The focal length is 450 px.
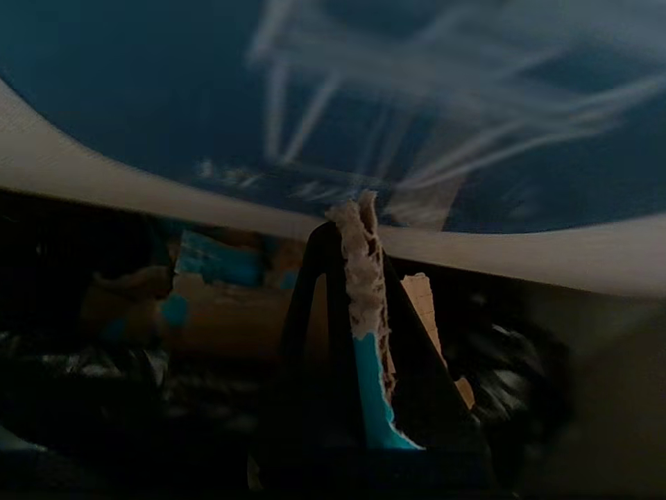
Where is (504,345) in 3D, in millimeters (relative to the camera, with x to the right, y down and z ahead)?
(99, 56, 267)

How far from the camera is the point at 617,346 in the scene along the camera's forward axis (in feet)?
0.815

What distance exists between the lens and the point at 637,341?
0.783 feet

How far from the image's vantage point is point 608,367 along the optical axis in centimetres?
25.3

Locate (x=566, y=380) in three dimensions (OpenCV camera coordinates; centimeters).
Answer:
(13.7, 7.7, 27.2)

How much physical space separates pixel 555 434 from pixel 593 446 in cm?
2.4

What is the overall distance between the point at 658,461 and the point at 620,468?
23 millimetres

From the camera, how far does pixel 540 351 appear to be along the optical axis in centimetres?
27.0

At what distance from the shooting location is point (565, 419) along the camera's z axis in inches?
10.81

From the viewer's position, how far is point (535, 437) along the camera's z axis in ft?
0.933

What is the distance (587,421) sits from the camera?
261 mm

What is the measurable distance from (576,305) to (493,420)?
3.27 inches

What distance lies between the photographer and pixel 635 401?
0.779ft

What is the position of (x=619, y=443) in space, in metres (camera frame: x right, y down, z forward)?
(0.150, 0.102, 0.243)

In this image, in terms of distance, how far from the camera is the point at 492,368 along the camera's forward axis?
10.70 inches
